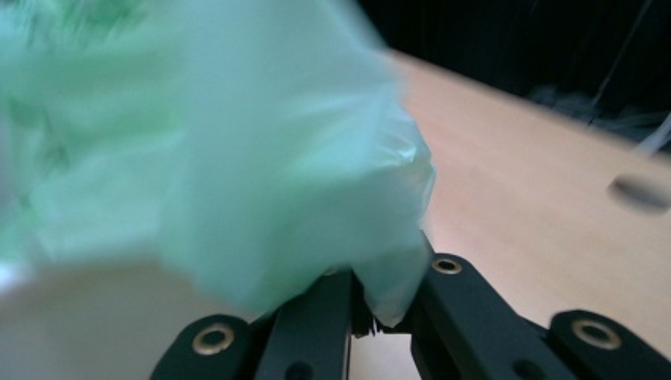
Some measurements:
(1) Estimate the real-world distance between the point at 652,40 and the point at 629,114. In mm, please. Leave out the unit.
Solution: 355
(2) How far back from the lens is the point at 652,40, in mm? Leave out the unit.
Solution: 1547
(3) I'd like the distance from the camera to the point at 81,344. In mm, please. Leave out the unit.
Solution: 219
(4) what is distance of the point at 299,309 to the camera
In mm, please. Leave out the unit.
Solution: 64
(5) Along the optical axis, what's the offset from the point at 629,315 to the point at 629,114, in mm? Leave out the unit.
Solution: 1503
(6) How far off is the point at 409,84 from whoever took this picture, in mm? Leave out the unit.
Solution: 514
(7) Is the point at 668,138 nearer than 1000 millimetres to the camera or not? Reply YES or NO.
Solution: NO
